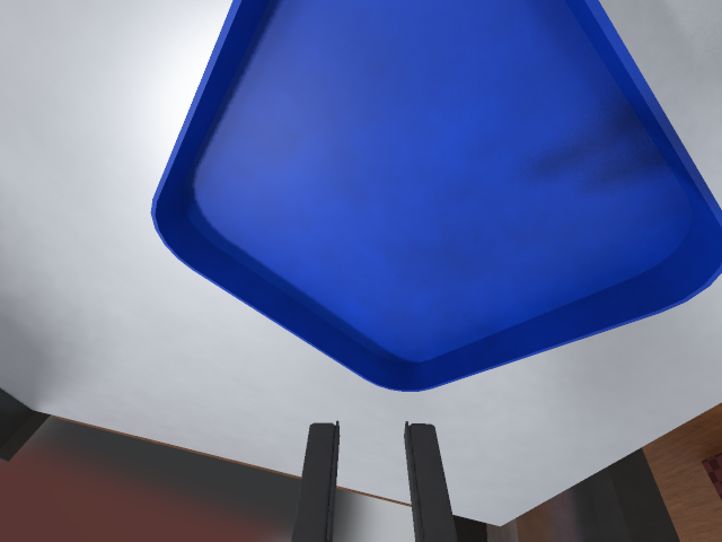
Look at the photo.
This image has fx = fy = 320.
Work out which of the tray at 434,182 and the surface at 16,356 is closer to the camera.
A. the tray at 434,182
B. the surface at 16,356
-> A.
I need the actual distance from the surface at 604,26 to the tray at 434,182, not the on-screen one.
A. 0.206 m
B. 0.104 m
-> B.
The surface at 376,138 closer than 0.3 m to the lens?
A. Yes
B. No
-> A.
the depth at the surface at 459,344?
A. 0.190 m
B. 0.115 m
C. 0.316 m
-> C.
